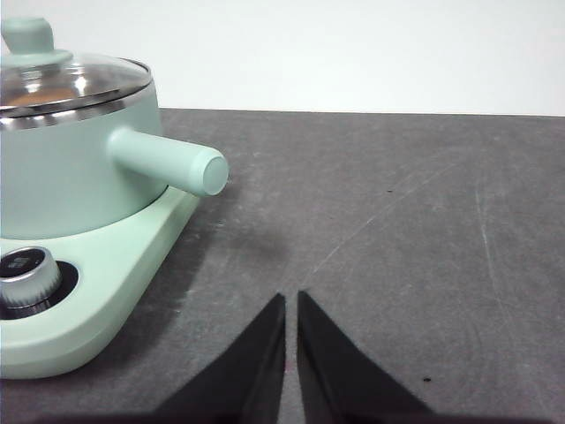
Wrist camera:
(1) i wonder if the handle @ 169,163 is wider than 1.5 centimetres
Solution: yes
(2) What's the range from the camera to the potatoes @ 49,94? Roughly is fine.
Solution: 25 centimetres
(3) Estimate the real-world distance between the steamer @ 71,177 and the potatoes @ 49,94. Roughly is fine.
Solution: 5 centimetres
